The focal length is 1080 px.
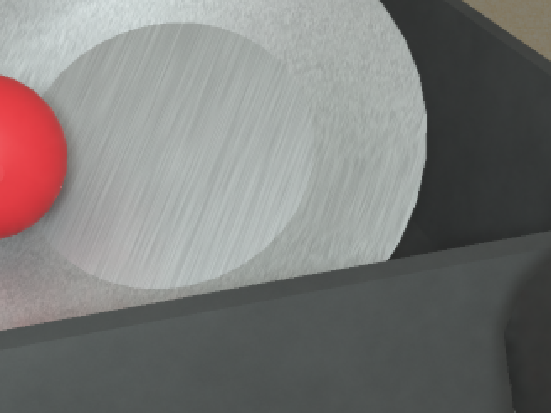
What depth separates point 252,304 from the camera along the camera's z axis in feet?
1.294

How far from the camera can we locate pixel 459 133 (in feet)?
2.260

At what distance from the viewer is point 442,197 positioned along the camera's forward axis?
72.4 cm

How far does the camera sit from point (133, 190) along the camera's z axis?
55.4cm

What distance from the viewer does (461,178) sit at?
27.39 inches

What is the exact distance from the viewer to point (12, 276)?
1.748ft

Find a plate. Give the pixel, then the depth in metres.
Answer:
(187,121), 0.567 metres
